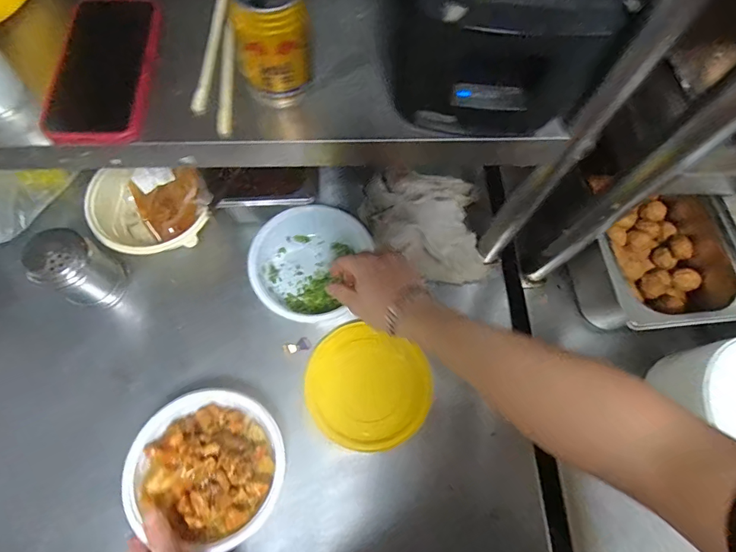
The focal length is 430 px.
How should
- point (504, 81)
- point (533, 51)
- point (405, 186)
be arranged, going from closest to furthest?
point (533, 51) < point (504, 81) < point (405, 186)

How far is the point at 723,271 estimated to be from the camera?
1.847ft

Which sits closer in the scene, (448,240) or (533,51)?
(533,51)

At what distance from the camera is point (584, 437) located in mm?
349

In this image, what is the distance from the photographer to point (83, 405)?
56.3 cm

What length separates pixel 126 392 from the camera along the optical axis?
578mm

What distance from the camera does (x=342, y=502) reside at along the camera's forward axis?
0.57m

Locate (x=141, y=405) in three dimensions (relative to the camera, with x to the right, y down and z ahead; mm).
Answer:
(-300, 172, 575)

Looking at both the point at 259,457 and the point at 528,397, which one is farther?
the point at 259,457

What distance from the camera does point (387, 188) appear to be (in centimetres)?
68.0

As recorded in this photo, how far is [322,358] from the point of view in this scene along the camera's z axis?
1.856ft

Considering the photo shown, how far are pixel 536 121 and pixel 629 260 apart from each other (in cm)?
32.5

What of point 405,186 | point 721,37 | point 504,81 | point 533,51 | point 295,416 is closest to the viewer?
point 533,51

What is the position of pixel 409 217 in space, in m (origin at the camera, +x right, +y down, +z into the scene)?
(0.059, -0.084, 0.621)

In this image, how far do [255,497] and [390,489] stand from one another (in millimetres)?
189

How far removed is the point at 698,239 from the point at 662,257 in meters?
0.05

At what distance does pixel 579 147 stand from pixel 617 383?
0.22 meters

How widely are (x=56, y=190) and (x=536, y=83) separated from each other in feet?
2.19

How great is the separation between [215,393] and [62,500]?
21.6cm

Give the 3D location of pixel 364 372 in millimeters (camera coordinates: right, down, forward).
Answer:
(-5, 126, 565)

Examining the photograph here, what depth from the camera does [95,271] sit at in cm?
56.8

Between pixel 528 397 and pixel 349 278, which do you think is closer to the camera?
pixel 528 397

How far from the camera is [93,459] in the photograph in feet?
1.76
